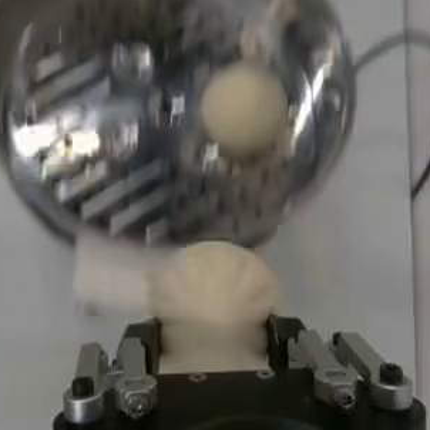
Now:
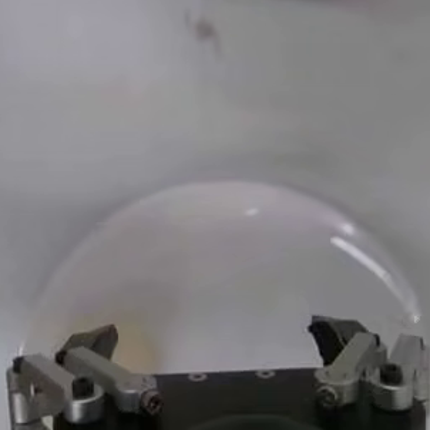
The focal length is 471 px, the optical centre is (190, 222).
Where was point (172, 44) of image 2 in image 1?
[60, 323]
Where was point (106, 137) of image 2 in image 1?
[5, 407]
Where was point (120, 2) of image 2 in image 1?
[18, 289]
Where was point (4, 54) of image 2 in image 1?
out of view
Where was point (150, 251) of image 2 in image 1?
out of view
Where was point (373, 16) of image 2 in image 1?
hidden
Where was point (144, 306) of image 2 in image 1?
out of view
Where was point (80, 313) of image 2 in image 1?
out of view
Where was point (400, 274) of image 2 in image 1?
out of view
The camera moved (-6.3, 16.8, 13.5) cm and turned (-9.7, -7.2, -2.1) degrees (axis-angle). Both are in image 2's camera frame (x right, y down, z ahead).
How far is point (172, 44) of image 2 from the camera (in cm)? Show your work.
Same point in image 1: (60, 323)
Lens distortion: small
Corrected for the turn = (60, 323) rotated by (9.7, 7.2, 2.1) degrees = (122, 237)
Shift in y = 237 - 44 = 193 px
Pixels from centre = 237 - 222 = 15 px
Depth = (focal length · move down - pixels from centre · move ahead) / shift = (471 · 16.8 - 15 · 13.5) / 193 = (7912.8 - 202.5) / 193 = 7710.3 / 193 = 39.9 cm
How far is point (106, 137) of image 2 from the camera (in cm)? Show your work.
Same point in image 1: (5, 407)
Lens distortion: small
Corrected for the turn = (5, 407) rotated by (9.7, 7.2, 2.1) degrees = (73, 309)
Shift in y = 309 - 137 = 172 px
Pixels from centre = 309 - 222 = 87 px
Depth = (focal length · move down - pixels from centre · move ahead) / shift = (471 · 16.8 - 87 · 13.5) / 172 = (7912.8 - 1174.5) / 172 = 6738.3 / 172 = 39.2 cm
